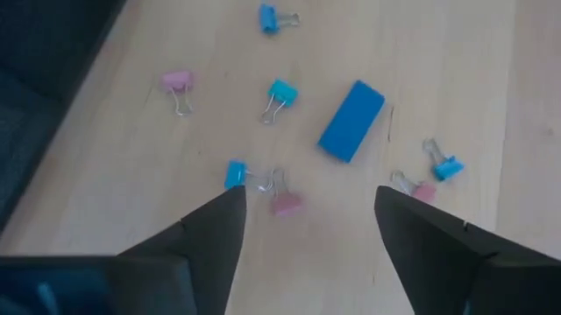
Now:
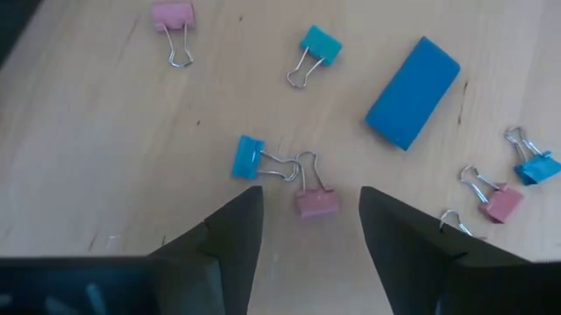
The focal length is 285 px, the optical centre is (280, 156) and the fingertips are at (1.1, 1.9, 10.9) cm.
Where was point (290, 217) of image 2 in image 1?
[268, 217]
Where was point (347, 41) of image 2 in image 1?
[303, 87]
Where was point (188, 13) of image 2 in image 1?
[187, 78]
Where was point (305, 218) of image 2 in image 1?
[279, 217]
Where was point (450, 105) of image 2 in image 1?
[382, 127]
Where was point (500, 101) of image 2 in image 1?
[418, 121]
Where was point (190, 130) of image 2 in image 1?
[193, 159]
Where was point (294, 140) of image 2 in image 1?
[268, 161]
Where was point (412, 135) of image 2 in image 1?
[352, 151]
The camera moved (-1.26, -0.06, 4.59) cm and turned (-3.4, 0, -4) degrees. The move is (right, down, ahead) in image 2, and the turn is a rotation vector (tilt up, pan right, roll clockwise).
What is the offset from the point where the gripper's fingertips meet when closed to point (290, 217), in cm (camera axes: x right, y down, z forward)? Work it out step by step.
Match in image 1: (268, 217)
Lens distortion: small
With the camera's turn undone = (268, 217) rotated by (3.4, 0, 4) degrees = (265, 199)
Parallax in x = 265 - 290 = -25 px
Pixels from centre = 265 - 280 = -15 px
Depth = (focal length * move right - pixels from centre * move ahead) / parallax = (285 * (-1.26) - (-15) * 4.59) / (-25) = (-359.1 - (-68.85)) / (-25) = -290.25 / (-25) = 11.6 cm
Right of the camera = (x - centre x) * depth / focal length = (290 - 280) * 11.6 / 285 = 0.4 cm
Down from the camera = (y - centre y) * depth / focal length = (217 - 156) * 11.6 / 285 = 2.5 cm
Offset = (right, down, depth) - fingertips = (0.4, 2.5, 11.6) - (1.1, 1.9, 10.9) = (-0.7, 0.6, 0.7) cm
Between the fingers? yes
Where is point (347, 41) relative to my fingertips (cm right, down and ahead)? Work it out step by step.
Match in image 1: (303, 87)
Lens distortion: small
With the camera's turn undone = (303, 87) rotated by (3.4, 0, 4) degrees = (309, 71)
Parallax in x = 309 - 347 = -38 px
Pixels from centre = 309 - 280 = 29 px
Depth = (focal length * move right - pixels from centre * move ahead) / parallax = (285 * (-1.26) - 29 * 4.59) / (-38) = (-359.1 - 133.11) / (-38) = -492.21 / (-38) = 13.0 cm
Right of the camera = (x - centre x) * depth / focal length = (347 - 280) * 13.0 / 285 = 3.1 cm
Down from the camera = (y - centre y) * depth / focal length = (41 - 156) * 13.0 / 285 = -5.2 cm
Offset = (right, down, depth) - fingertips = (3.1, -5.2, 13.0) - (1.1, 1.9, 10.9) = (2.0, -7.1, 2.1) cm
Between the fingers? no
